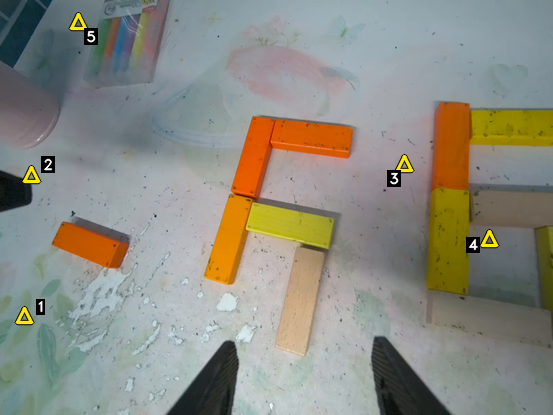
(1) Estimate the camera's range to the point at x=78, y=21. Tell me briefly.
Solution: Depth: 44.6 cm.
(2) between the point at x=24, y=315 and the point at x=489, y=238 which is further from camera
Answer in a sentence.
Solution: That's the point at x=24, y=315.
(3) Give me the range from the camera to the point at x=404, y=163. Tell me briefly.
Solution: 24.1 cm, roughly.
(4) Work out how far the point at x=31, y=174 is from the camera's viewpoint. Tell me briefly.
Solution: Looks like 37.5 cm.
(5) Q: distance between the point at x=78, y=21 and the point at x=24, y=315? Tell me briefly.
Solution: Roughly 44.1 cm in a straight line.
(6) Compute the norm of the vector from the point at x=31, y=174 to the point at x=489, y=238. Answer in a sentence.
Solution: My estimate is 58.3 cm.
